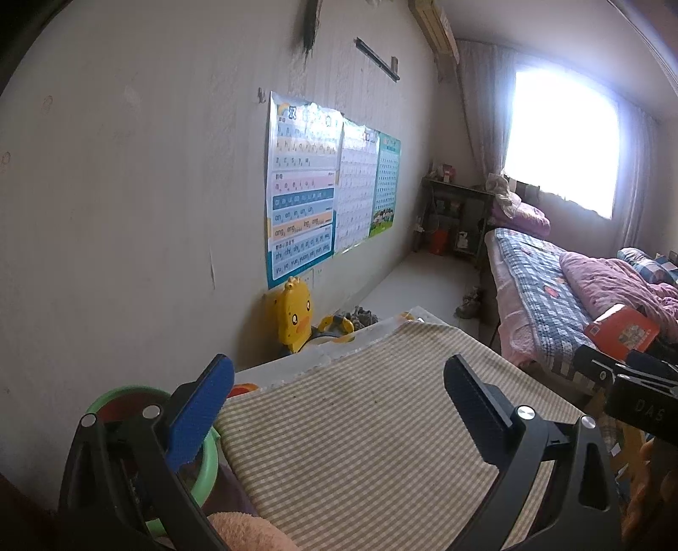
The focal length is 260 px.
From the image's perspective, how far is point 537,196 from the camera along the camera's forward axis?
1.92m

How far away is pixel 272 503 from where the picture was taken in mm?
219

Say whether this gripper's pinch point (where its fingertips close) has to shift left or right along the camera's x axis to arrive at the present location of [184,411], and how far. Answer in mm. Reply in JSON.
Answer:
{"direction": "left", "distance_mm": 49}

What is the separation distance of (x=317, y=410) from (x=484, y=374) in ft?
1.08

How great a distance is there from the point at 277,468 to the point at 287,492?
0.04 metres

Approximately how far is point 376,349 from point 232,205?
464 mm

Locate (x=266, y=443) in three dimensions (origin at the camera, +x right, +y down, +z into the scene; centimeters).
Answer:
(-10.0, 21.4, 29.8)

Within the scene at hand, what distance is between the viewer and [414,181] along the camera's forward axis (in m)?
1.94

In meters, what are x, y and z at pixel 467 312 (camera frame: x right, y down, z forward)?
(0.761, 0.161, 1.422)

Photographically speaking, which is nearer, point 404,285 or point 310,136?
point 310,136

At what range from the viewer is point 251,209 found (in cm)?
62.8

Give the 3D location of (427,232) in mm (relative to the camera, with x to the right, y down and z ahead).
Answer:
(844, -511, 2380)

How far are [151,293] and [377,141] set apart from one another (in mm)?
1175

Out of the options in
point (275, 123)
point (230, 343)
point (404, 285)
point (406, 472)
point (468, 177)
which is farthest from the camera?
point (468, 177)

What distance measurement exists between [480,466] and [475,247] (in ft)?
7.71

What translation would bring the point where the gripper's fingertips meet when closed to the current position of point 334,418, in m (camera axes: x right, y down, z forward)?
(-0.007, 0.163, 0.220)

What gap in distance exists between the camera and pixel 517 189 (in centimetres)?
200.5

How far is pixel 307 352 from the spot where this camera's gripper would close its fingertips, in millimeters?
369

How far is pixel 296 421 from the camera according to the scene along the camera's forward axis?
13.37 inches

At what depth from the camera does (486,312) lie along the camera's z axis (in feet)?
4.46

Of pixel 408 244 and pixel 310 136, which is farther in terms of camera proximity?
pixel 408 244

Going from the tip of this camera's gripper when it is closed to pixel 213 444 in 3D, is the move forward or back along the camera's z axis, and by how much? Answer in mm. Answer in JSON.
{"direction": "forward", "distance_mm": 132}

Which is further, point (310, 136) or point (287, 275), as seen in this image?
point (287, 275)

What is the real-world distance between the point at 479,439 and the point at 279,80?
784 mm

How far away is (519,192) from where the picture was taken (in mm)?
2000

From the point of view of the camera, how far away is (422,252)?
2428 millimetres

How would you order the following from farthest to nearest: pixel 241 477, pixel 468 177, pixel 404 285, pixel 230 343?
pixel 468 177
pixel 404 285
pixel 230 343
pixel 241 477
